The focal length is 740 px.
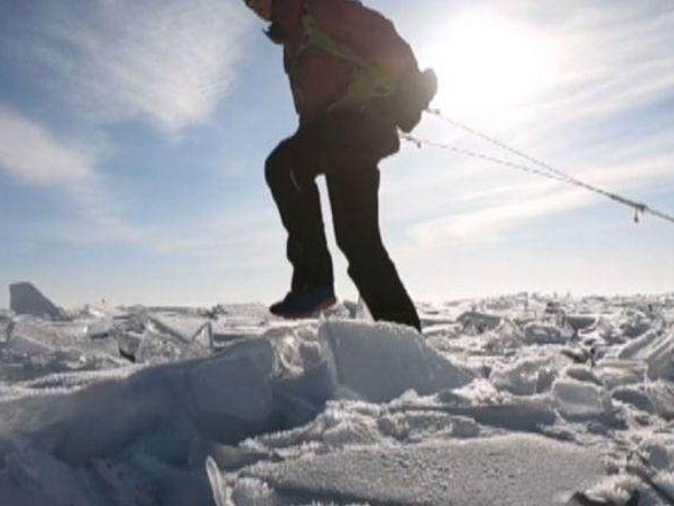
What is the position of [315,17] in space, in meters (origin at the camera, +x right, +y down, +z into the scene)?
(-0.11, -1.18, 3.73)

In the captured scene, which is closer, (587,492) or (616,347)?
(587,492)

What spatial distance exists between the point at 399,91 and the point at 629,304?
8.54 metres

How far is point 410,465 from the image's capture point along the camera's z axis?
57.5 inches

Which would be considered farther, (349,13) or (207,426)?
(349,13)

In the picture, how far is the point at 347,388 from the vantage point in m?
2.13

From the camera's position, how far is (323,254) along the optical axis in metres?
4.07

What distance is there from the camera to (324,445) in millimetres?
1614

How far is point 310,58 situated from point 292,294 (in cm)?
125

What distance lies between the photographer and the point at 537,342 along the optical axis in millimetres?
4924

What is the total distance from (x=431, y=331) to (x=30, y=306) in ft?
10.3

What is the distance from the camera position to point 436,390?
2.20m

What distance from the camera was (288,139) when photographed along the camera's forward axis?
12.7 feet

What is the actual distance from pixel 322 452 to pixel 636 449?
0.72 m

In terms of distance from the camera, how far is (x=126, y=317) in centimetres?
425

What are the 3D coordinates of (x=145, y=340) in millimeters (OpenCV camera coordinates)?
(-684, 313, 2667)

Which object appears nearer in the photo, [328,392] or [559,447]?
[559,447]

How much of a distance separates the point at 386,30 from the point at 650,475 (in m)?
2.79

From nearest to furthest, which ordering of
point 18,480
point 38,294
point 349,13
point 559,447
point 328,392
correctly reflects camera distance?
point 18,480 → point 559,447 → point 328,392 → point 349,13 → point 38,294

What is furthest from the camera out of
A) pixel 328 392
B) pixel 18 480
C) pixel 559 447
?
pixel 328 392

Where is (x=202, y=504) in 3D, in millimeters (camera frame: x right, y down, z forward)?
(-237, 444, 1319)

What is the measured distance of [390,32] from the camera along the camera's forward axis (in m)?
3.78

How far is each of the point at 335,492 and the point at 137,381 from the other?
656 millimetres
